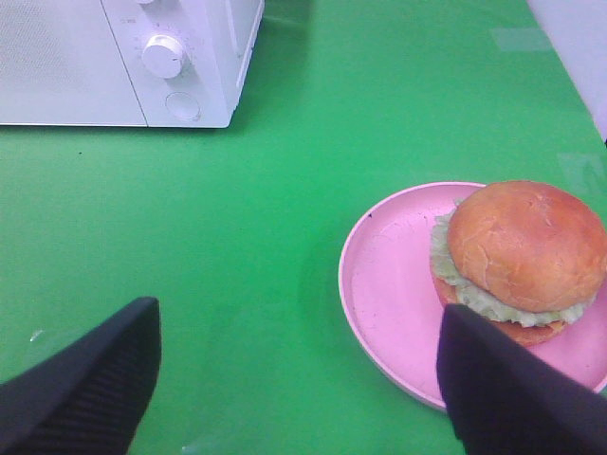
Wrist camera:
Input: Estimate how far from the lens the spot at 10,118 is. (in m)
Output: 0.525
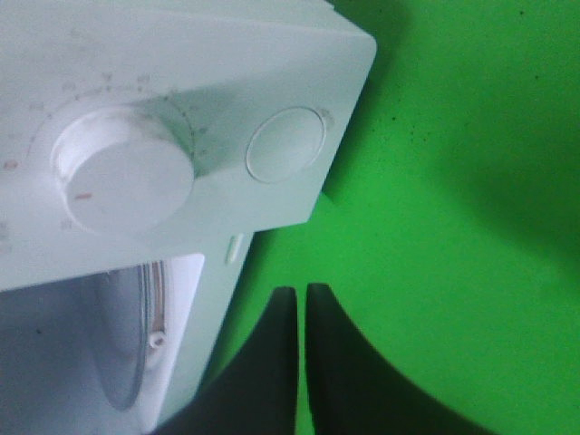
Input: Estimate how far from the lens the spot at 472,140 is. (in m)
Output: 0.157
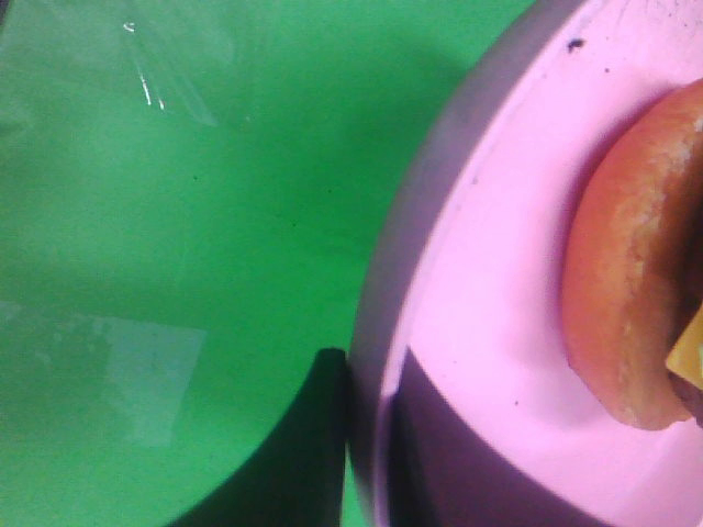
Input: Estimate how far from the lens the spot at 339,234 is. (in m)
Output: 0.264
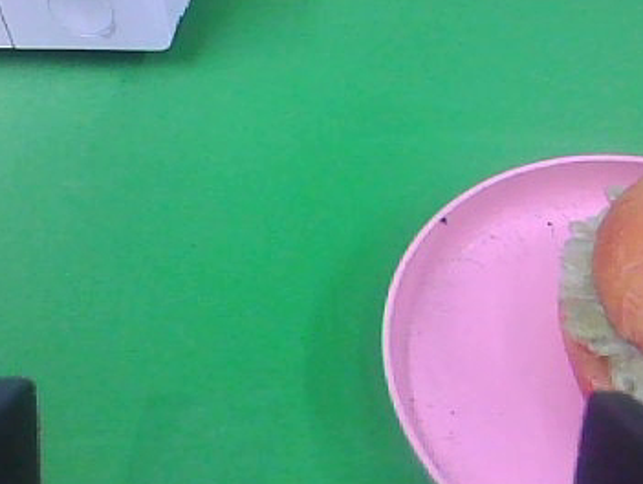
Input: Estimate how far from the lens the spot at 513,74 is. (in m)
Output: 0.513
